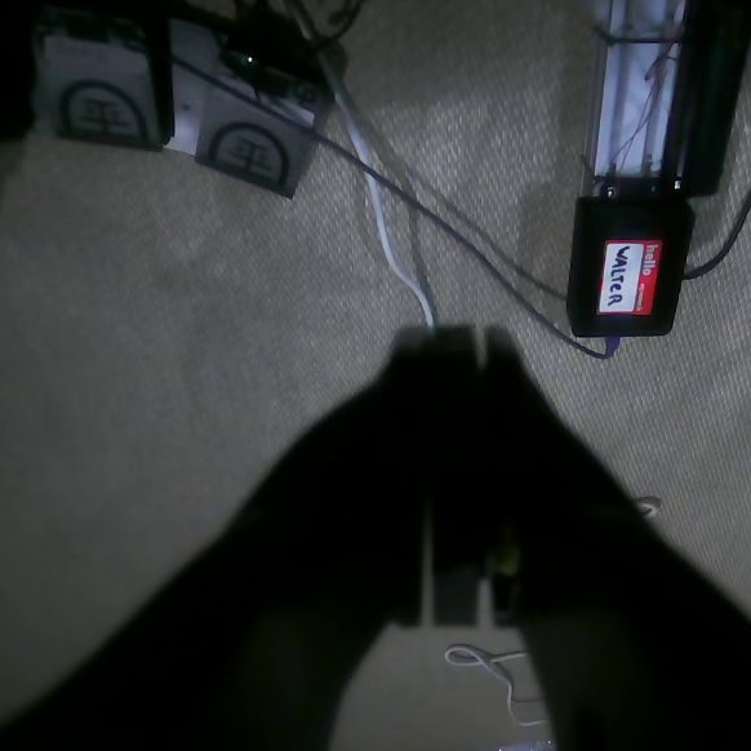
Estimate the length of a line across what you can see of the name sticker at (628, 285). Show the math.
Actual size ≈ 6.7 cm
Endpoints: (625, 315), (634, 240)
Size in pixels = √((634 - 625)² + (315 - 240)²) = 76 px
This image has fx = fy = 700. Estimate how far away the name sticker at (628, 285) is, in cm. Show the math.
Depth = focal length × actual size / size in pixels = 700 × 6.7 / 76 = 61.7 cm
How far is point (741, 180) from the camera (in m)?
0.672
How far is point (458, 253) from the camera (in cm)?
68.2
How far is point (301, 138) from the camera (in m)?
0.586
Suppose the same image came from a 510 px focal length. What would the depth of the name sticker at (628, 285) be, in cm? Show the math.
Depth = focal length × actual size / size in pixels = 510 × 6.7 / 76 = 45.0 cm
